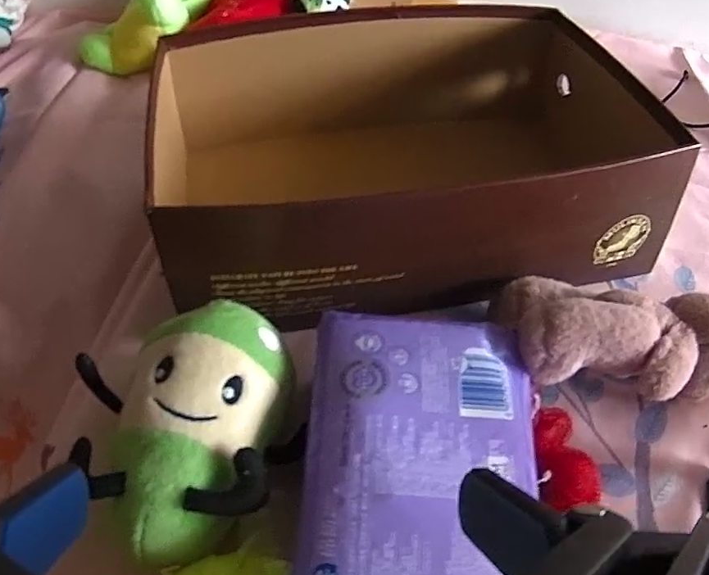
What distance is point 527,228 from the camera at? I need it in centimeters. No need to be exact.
31cm.
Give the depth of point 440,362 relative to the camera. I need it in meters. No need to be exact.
0.28m.
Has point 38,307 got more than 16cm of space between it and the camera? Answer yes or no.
Yes.
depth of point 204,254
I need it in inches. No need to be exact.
12in.
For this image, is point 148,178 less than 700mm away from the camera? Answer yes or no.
Yes.
